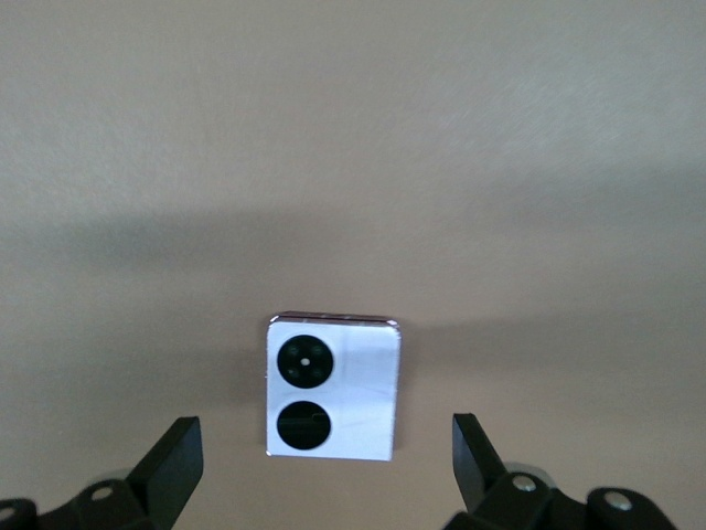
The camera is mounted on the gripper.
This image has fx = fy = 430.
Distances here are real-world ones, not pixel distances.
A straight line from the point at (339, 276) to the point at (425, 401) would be 0.091m long.
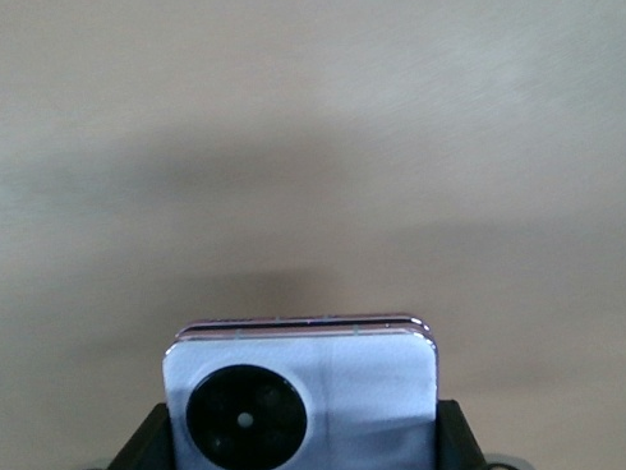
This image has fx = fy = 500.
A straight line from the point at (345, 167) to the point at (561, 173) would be 0.097m long.
